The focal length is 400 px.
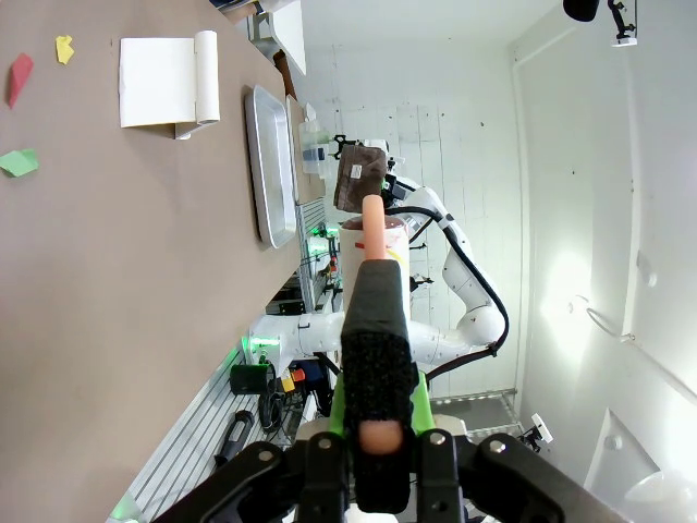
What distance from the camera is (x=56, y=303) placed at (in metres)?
0.251

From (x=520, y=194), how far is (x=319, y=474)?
13.408 ft

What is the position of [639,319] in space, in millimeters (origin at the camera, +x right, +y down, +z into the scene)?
(1742, 311, 1902)

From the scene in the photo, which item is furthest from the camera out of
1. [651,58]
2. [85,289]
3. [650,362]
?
[650,362]

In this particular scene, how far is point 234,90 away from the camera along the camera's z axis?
0.695 metres

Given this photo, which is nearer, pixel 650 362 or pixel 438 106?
pixel 650 362

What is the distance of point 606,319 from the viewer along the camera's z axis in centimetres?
230.3

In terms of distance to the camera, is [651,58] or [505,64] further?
[505,64]

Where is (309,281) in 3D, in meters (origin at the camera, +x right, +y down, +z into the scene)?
(-0.217, 0.078, 2.225)

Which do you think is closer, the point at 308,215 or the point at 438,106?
the point at 308,215

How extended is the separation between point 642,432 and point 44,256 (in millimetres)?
2711

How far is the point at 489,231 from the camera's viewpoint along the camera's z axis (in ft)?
12.535

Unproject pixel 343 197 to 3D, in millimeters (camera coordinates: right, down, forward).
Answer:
(-11, -160, 896)

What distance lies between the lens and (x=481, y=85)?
3.524m

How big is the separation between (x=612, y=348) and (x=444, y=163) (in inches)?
92.17

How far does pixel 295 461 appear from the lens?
96 millimetres

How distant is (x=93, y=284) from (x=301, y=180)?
2.007 metres

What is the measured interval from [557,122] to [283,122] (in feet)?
8.710

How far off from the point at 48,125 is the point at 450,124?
3.865m

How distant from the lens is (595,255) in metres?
2.422

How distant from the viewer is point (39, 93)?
0.729ft

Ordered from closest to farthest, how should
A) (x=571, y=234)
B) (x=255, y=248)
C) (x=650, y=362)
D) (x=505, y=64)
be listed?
(x=255, y=248)
(x=650, y=362)
(x=571, y=234)
(x=505, y=64)

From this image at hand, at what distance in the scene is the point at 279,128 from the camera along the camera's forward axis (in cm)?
101.2
